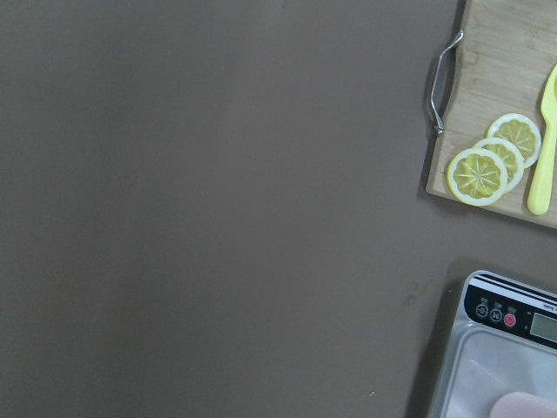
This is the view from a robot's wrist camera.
Could you tell me how far apart point [314, 16] and point [121, 57] really are (millimeters)?
Answer:
206
Estimate the distance between the camera and point [314, 16]. Give it in millimeters.
Answer:
430
what is distance of point [457, 380] to the camera
Give it in millimeters.
Answer:
371
Distance of point [187, 124] from the lens (millimeters)?
Answer:
413
What is the depth value of point [121, 57] (millimeters)?
Answer:
415
the depth at point [204, 184] (millimeters)?
Answer:
409
